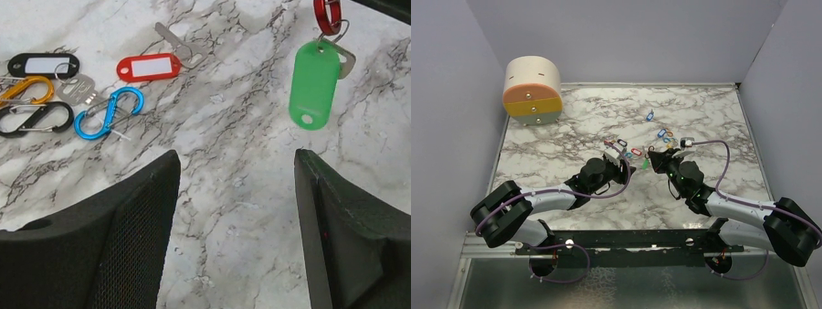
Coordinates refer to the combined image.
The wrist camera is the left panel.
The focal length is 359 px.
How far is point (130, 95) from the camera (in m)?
0.269
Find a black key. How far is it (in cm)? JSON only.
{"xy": [42, 64], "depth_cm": 26.3}
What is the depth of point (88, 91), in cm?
26.3
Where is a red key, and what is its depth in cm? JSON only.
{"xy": [148, 67], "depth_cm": 28.0}
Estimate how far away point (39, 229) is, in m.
0.069
